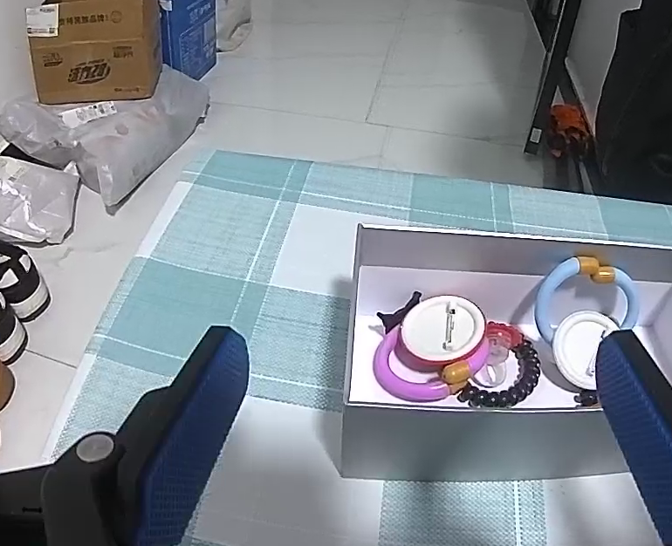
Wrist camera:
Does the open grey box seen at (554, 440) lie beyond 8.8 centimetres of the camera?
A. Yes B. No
A
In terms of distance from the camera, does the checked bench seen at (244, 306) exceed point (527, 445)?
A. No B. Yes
B
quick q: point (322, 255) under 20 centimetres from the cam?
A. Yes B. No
B
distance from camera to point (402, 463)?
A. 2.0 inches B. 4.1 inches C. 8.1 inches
C
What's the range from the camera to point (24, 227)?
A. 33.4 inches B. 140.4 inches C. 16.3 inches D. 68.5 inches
A
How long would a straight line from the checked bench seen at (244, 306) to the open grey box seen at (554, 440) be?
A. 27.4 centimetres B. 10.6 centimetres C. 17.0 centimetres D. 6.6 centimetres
C
